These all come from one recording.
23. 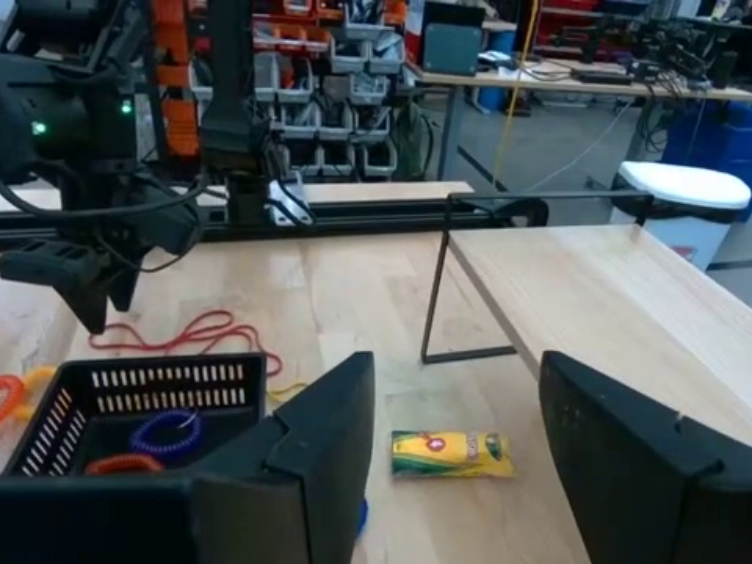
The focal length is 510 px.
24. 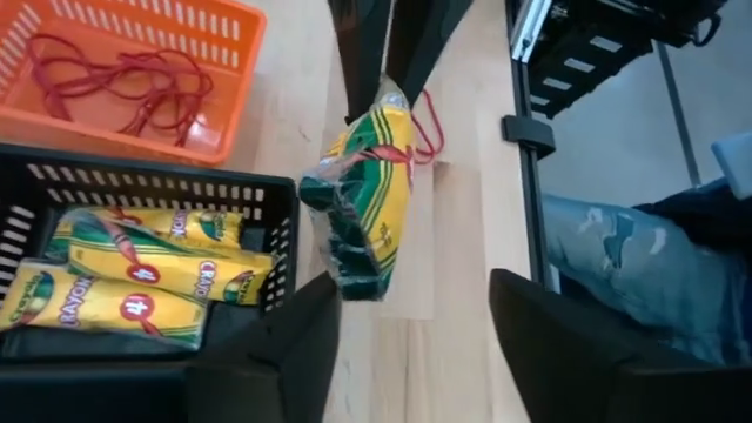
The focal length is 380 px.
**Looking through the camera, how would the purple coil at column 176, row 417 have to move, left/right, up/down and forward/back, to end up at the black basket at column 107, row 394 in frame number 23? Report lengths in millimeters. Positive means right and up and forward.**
[-55, +20, -4]

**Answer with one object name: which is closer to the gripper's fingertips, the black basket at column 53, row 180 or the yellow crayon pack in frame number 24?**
yellow crayon pack

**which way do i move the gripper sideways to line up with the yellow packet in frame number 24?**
left

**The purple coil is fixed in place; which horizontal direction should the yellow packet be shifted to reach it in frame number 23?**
left

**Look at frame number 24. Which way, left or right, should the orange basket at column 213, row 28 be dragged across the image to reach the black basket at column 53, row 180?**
left

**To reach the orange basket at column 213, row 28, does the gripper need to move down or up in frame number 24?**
up

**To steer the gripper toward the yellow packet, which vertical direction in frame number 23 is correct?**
down

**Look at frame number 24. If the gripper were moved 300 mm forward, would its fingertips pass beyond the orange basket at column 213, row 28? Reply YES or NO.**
YES.

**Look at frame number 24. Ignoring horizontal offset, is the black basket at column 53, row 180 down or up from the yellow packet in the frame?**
up

